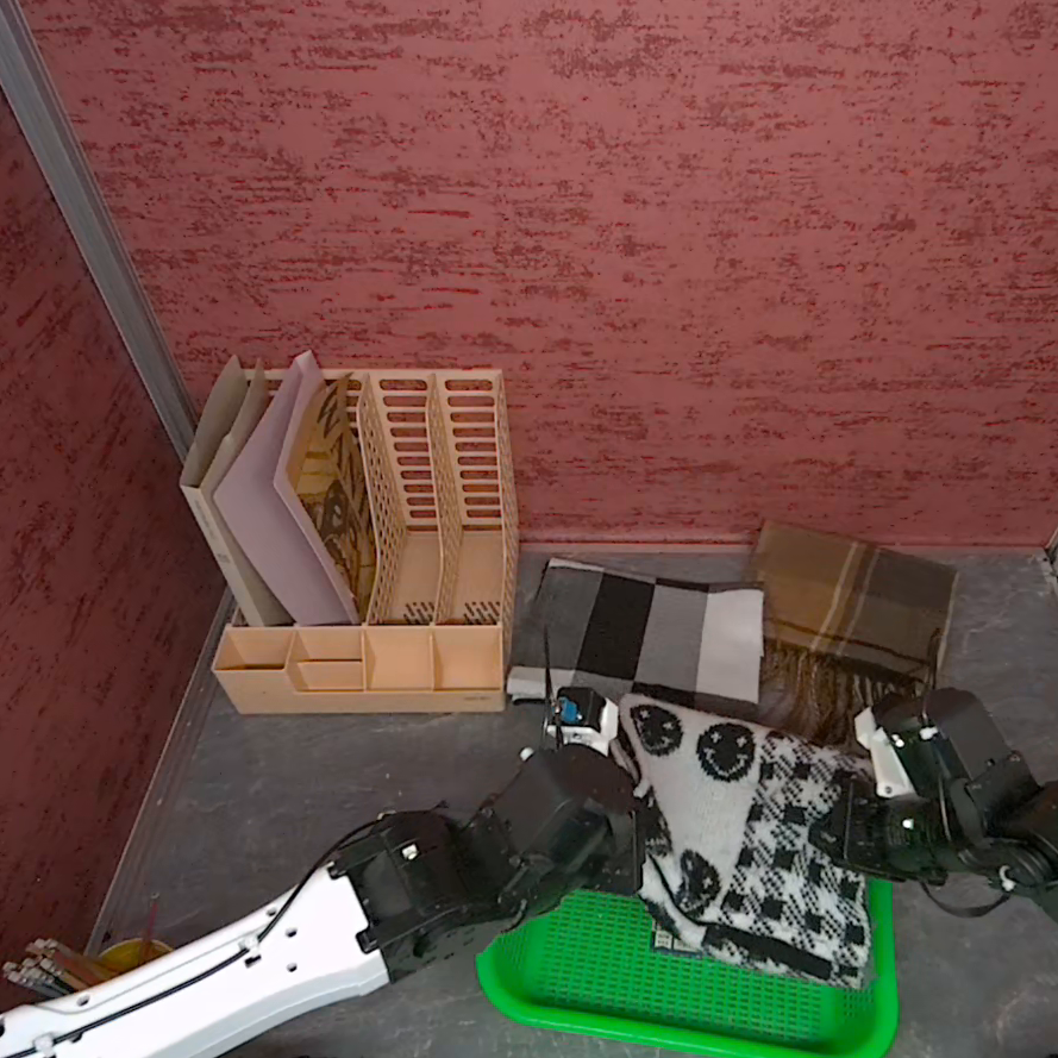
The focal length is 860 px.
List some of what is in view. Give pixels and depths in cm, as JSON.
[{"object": "lilac folder", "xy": [295, 575], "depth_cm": 101.2}, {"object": "beige folder", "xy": [254, 605], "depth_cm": 99.3}, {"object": "yellow patterned book", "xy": [327, 483], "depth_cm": 101.2}]
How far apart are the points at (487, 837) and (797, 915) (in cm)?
33.1
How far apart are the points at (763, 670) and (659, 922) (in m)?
0.411
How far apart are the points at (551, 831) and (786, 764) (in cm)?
35.2
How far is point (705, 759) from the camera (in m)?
0.847
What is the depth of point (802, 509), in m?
1.213
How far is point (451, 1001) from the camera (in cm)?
84.4
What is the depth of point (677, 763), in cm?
84.4
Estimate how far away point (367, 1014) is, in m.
0.837
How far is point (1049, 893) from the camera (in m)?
0.506
